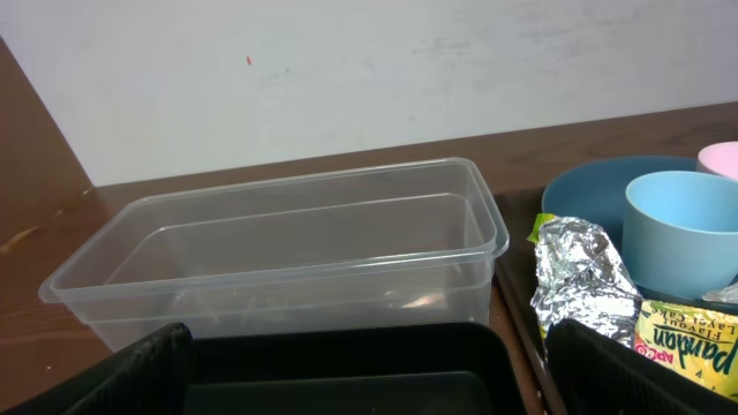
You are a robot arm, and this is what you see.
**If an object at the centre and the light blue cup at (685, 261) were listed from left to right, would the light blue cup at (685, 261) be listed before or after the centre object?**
after

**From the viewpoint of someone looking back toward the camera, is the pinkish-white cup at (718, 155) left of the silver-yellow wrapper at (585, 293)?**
yes

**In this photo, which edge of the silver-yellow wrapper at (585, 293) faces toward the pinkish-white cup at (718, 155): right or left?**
right

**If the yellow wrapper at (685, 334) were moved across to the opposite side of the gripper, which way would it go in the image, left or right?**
left

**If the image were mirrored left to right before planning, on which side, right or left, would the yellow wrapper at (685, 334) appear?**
left

